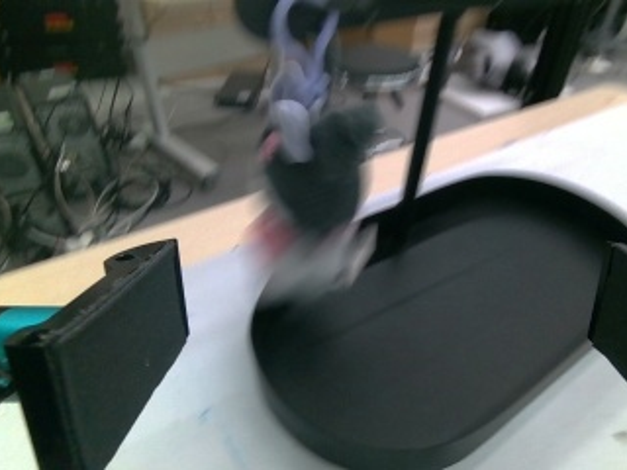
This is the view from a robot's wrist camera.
[INFO] the tray at (x=477, y=324) depth value: 266 mm
[INFO] camera distance the point at (x=112, y=51) minus the point at (x=224, y=220): 1953 mm
[INFO] closer one (the blurred toy at (x=322, y=185), the point at (x=120, y=192)): The blurred toy at (x=322, y=185)
[INFO] the point at (x=516, y=277) distance to camera: 298 mm
[INFO] the point at (x=241, y=241) depth (from camera): 356 mm
[INFO] the point at (x=120, y=192) / the point at (x=130, y=208) distance: 109 mm
